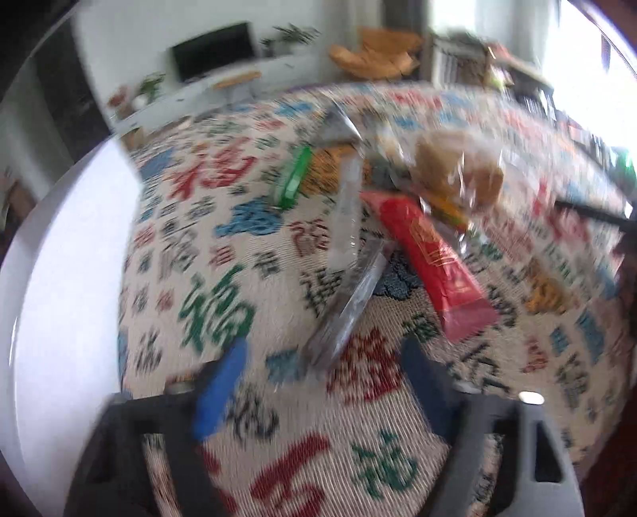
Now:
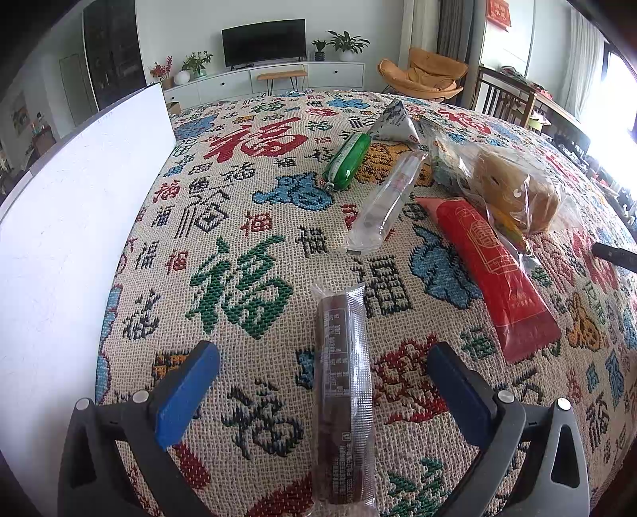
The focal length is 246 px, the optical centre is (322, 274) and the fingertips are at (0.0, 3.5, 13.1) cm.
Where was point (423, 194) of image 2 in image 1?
[367, 192]
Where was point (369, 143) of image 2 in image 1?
[312, 154]
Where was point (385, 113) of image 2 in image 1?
[327, 118]
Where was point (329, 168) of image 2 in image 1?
[276, 189]
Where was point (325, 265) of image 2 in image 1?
[279, 283]
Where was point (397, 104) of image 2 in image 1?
[334, 109]
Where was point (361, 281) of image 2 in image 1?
[309, 292]
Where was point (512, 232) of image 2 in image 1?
[453, 218]
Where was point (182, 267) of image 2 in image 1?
[170, 305]
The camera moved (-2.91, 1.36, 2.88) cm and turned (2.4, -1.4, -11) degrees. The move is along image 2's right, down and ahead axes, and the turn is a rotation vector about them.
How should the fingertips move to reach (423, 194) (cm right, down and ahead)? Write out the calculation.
In image 1: (367, 192)
Lens distortion: too large to triangulate
Depth by eye ≈ 18.8 cm
Right of the camera ≈ 8.6 cm
Down from the camera ≈ -6.8 cm
Offset = (right, down, depth) − fingertips = (8.6, -6.8, 18.8) − (0.0, 3.5, 13.1) = (8.6, -10.3, 5.7) cm
Would the fingertips close on that exact spot? no
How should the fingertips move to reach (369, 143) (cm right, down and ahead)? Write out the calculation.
In image 1: (312, 154)
Lens distortion: too large to triangulate
Depth by eye ≈ 21.0 cm
Right of the camera ≈ 4.5 cm
Down from the camera ≈ -12.6 cm
Offset = (right, down, depth) − fingertips = (4.5, -12.6, 21.0) − (0.0, 3.5, 13.1) = (4.5, -16.1, 7.9) cm
Would the fingertips close on that exact spot? no
